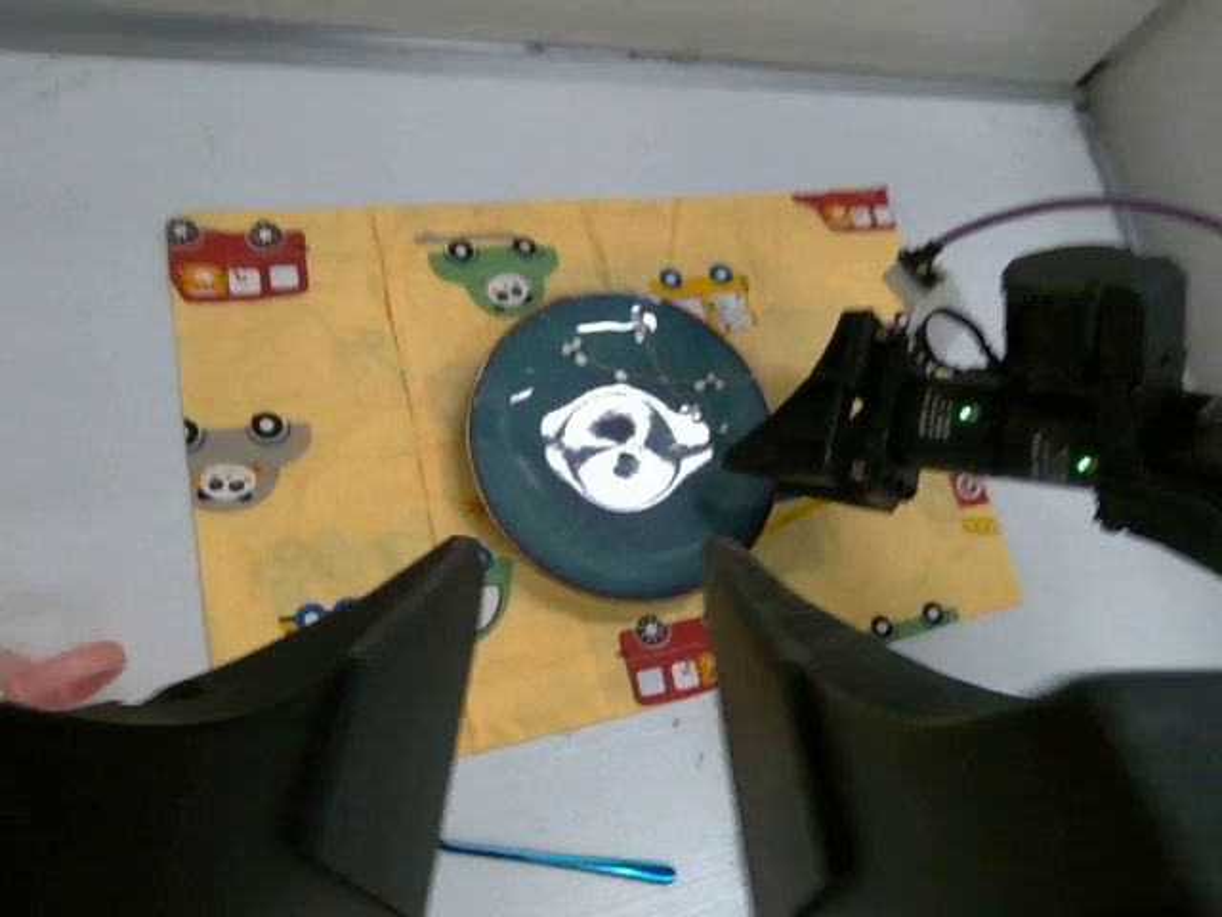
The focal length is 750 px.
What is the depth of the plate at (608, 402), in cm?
51.6
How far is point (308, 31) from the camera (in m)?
0.528
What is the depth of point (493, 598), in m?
0.461
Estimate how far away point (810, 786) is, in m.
0.067
